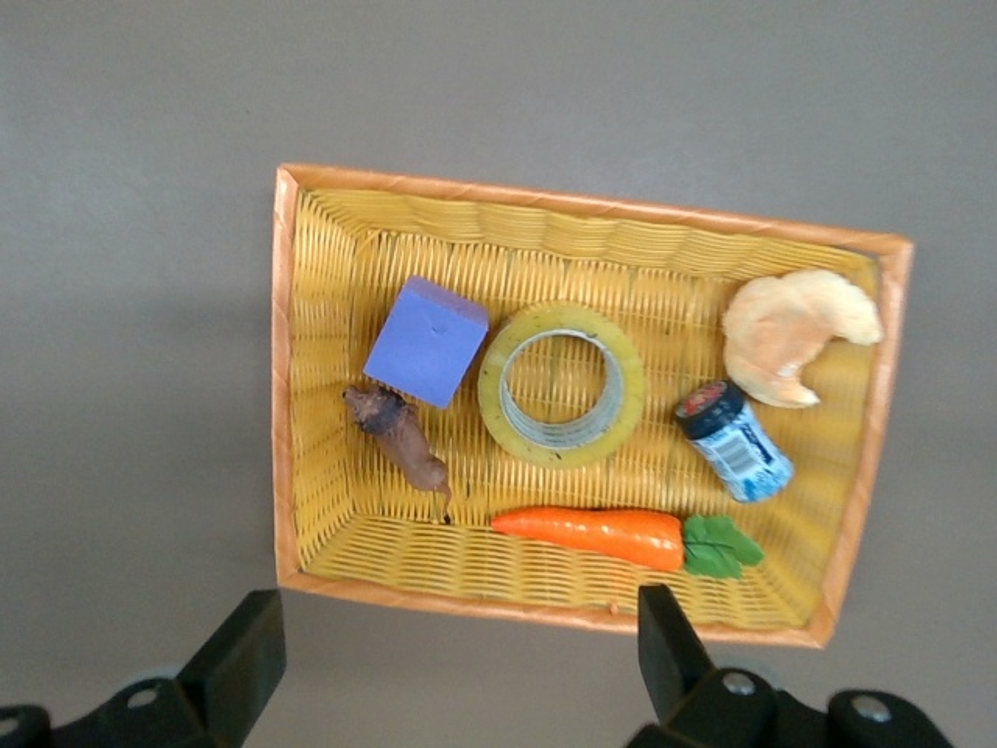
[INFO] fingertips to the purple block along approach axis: 224 mm
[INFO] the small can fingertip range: 300 mm
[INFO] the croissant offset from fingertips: 201 mm right; 62 mm up; 228 mm forward
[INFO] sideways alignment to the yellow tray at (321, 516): 117 mm left
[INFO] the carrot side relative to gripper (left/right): right
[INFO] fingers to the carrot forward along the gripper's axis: 272 mm
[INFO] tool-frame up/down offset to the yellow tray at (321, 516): 72 mm down
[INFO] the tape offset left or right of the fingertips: 58 mm right
